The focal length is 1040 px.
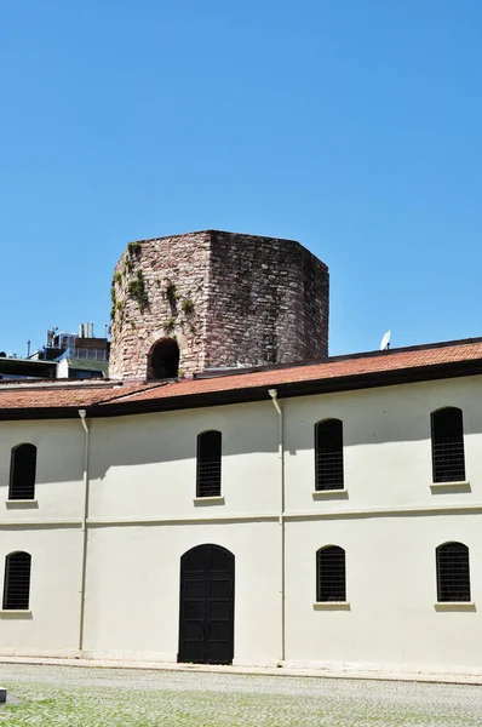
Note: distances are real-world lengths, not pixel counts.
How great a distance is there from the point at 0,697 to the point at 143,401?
38.0 ft

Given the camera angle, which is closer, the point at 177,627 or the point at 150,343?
the point at 177,627

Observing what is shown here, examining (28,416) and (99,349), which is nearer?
(28,416)

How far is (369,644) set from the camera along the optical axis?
20406mm

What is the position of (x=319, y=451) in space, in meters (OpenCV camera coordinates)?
(1.67, 1.88, 22.23)

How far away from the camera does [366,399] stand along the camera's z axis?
2164cm

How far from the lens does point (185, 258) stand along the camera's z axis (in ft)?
111

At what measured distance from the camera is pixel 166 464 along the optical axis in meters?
24.0

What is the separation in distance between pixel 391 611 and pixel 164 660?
551 cm

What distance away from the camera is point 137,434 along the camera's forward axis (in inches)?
969

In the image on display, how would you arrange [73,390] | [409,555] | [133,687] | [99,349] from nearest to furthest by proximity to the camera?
[133,687], [409,555], [73,390], [99,349]

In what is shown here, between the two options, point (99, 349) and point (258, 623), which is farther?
point (99, 349)

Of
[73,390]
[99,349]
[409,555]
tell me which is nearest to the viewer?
[409,555]

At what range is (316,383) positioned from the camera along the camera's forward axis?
22.0m

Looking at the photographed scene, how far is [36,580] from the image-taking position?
80.4ft

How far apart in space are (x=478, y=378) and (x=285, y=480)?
15.6 ft

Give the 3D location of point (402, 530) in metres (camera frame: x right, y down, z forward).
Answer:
(3.20, 3.30, 20.55)

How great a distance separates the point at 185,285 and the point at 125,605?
42.0 feet

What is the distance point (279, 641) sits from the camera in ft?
70.6

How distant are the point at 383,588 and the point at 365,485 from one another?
212 cm

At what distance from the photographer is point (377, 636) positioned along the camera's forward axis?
20.3m

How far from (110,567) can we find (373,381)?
25.2 ft

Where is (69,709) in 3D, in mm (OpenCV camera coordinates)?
(-2185, 4408, 13234)
